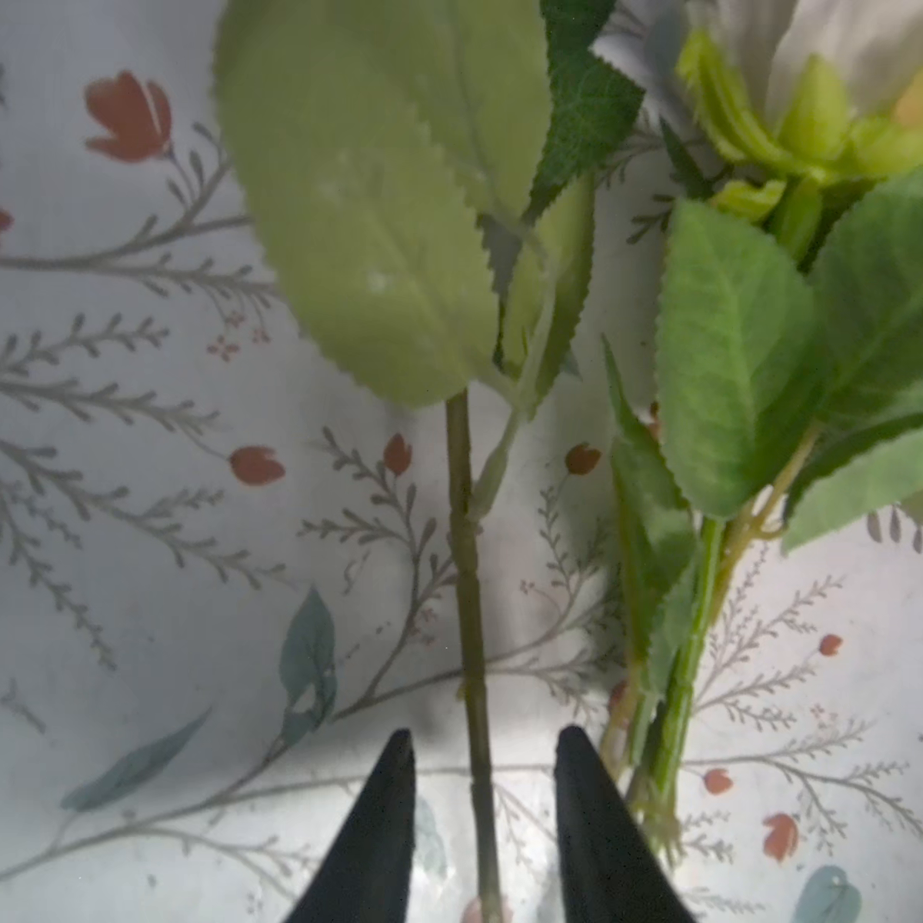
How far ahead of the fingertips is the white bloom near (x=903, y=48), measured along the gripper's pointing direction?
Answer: 3.4 cm.
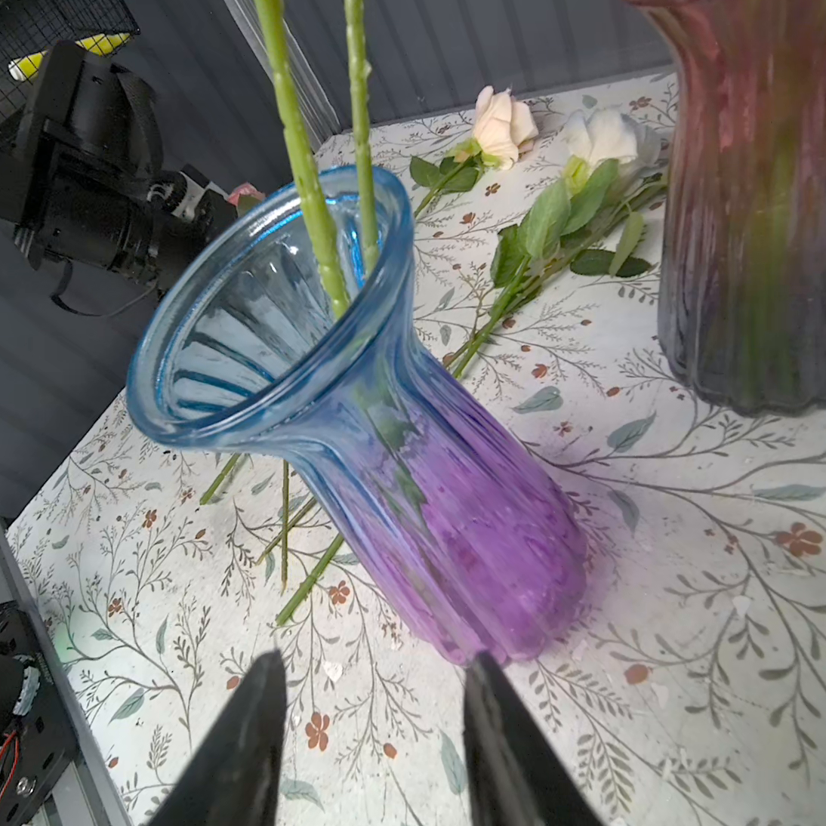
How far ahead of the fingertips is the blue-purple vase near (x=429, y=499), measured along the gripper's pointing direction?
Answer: 8.6 cm.
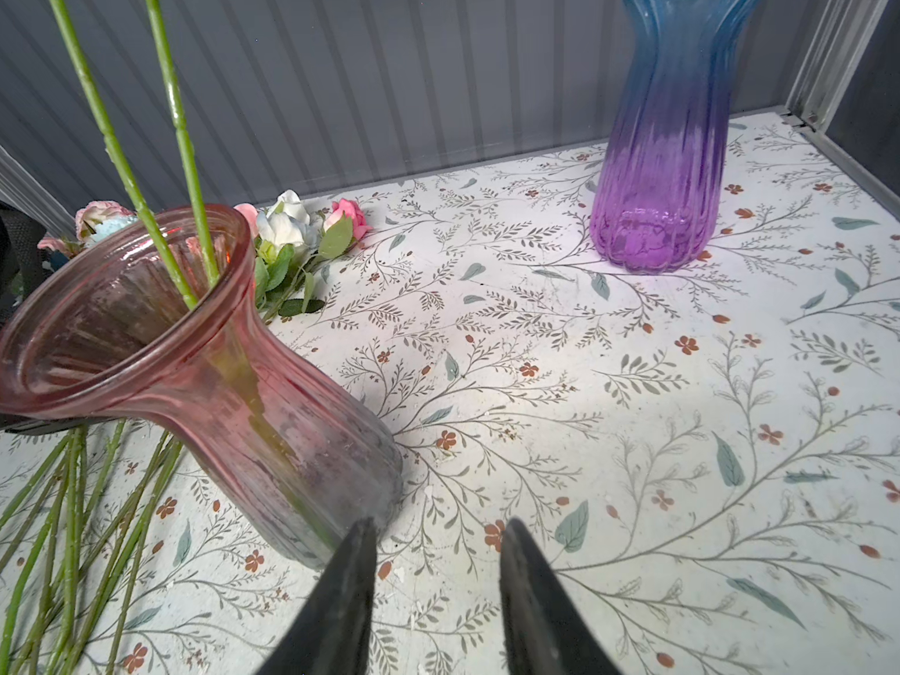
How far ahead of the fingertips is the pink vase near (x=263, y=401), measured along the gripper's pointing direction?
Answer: 7.6 cm.
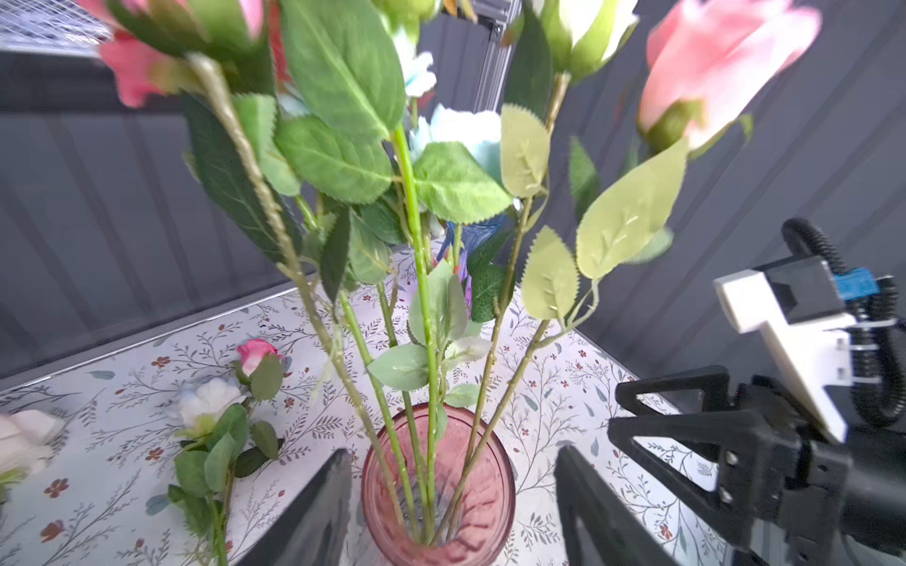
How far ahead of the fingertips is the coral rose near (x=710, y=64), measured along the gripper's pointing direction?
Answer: 5.9 cm.
